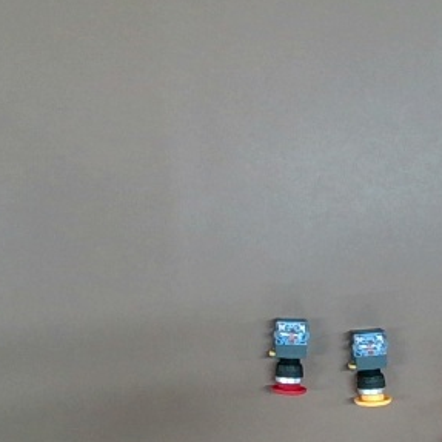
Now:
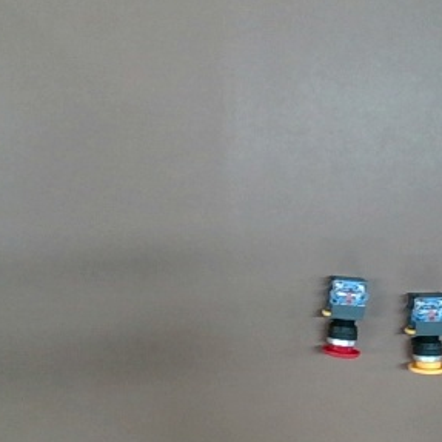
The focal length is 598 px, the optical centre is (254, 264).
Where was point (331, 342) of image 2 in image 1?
[279, 381]
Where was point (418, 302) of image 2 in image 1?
[357, 338]
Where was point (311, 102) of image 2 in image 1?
[247, 161]
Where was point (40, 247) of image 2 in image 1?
[7, 305]
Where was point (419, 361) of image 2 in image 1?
[363, 394]
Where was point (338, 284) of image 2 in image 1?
[280, 325]
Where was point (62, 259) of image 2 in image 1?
[27, 316]
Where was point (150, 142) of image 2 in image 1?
[103, 205]
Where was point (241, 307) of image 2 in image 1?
[194, 352]
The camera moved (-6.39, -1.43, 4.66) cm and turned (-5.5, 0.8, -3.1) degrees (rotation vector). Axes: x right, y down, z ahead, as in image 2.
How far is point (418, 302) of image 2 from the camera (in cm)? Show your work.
In image 1: (357, 338)
Lens distortion: small
Without the rotation = (357, 338) rotated by (5.5, -0.8, 3.1) degrees = (345, 285)
Parallax in x = 345 − 418 = -73 px
Pixels from centre = 345 − 254 = 91 px
Depth = (focal length × move right − pixels from centre × move ahead) ÷ parallax = (598 × (-6.39) − 91 × 4.66) ÷ (-73) = (-3821.22 − 424.06) ÷ (-73) = -4245.28 ÷ (-73) = 58.2 cm
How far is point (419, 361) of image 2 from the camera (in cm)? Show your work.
In image 1: (363, 394)
Lens distortion: small
Without the rotation = (363, 394) rotated by (5.5, -0.8, 3.1) degrees = (347, 340)
Parallax in x = 347 − 419 = -72 px
Pixels from centre = 347 − 254 = 93 px
Depth = (focal length × move right − pixels from centre × move ahead) ÷ parallax = (598 × (-6.39) − 93 × 4.66) ÷ (-72) = (-3821.22 − 433.38) ÷ (-72) = -4254.6 ÷ (-72) = 59.1 cm
